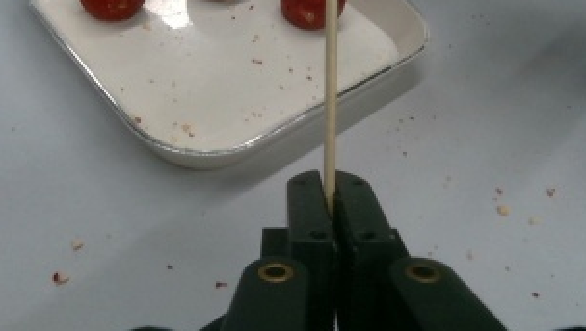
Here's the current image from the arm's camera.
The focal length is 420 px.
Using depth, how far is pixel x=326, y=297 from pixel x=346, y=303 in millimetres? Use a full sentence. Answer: Taking depth into account, pixel x=326, y=297 and pixel x=346, y=303 are 4 millimeters apart.
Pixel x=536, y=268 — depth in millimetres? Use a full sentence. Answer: Pixel x=536, y=268 has a depth from the camera of 155 millimeters.
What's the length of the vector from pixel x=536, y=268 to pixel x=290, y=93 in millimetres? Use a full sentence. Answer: A straight line from pixel x=536, y=268 to pixel x=290, y=93 would be 117 millimeters long.
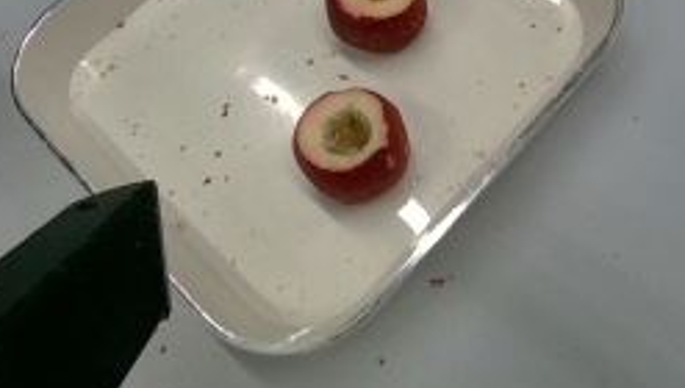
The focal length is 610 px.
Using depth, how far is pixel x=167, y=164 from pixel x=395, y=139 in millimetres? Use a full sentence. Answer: Taking depth into account, pixel x=167, y=164 and pixel x=395, y=139 are 76 millimeters apart.
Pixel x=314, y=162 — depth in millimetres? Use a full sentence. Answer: Pixel x=314, y=162 has a depth from the camera of 156 millimeters.
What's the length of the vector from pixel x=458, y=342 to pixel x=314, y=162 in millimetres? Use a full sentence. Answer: A straight line from pixel x=458, y=342 to pixel x=314, y=162 would be 59 millimeters long.
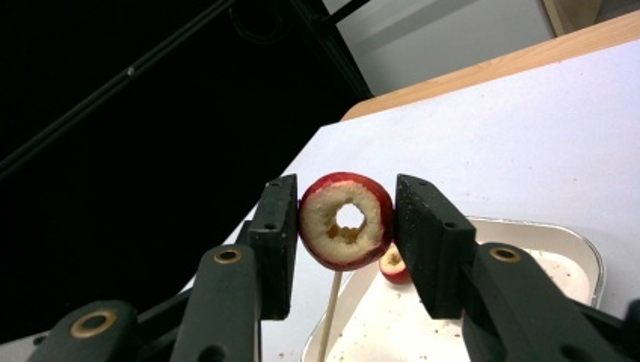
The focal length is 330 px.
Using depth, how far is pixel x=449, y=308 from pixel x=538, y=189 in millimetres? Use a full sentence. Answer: Taking depth into account, pixel x=449, y=308 and pixel x=538, y=189 are 202 millimeters apart.
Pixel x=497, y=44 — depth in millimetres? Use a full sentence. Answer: Pixel x=497, y=44 has a depth from the camera of 1325 millimeters.
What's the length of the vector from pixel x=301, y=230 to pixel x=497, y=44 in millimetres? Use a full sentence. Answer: A straight line from pixel x=301, y=230 to pixel x=497, y=44 would be 1546 millimeters long.
